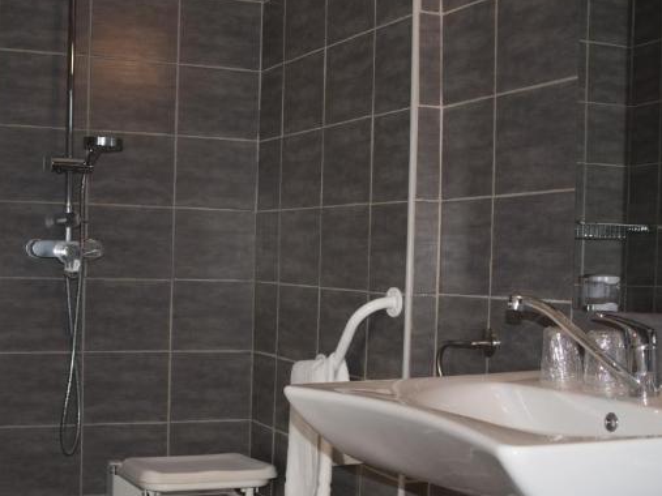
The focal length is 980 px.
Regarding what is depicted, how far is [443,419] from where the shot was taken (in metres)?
1.48

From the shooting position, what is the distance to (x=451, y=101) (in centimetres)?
271

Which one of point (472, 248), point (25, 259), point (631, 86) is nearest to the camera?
point (631, 86)

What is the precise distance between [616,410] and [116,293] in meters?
1.89

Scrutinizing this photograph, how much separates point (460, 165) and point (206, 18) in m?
1.23

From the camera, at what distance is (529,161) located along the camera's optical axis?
244 centimetres

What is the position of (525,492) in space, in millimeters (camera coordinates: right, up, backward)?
(266, -338, -1386)

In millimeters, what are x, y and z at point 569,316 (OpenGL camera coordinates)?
(526, -155, -2278)

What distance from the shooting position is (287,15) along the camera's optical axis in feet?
11.0

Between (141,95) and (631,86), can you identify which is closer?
(631,86)

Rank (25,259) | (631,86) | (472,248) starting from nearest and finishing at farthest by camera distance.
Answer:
(631,86) → (472,248) → (25,259)

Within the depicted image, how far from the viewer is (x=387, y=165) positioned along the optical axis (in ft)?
9.13

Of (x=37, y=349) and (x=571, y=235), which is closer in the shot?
(x=571, y=235)

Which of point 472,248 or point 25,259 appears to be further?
point 25,259

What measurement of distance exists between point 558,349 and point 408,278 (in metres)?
0.67

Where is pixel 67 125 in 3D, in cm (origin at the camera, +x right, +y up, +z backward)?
(-86, 40, -314)

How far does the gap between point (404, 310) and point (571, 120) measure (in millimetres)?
672

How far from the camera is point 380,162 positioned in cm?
281

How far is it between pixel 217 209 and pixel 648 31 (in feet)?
5.55

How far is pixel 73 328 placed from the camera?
3150 mm

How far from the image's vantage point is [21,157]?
313 centimetres

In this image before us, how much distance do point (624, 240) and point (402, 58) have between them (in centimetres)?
87

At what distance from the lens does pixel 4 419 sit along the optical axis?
10.1 feet
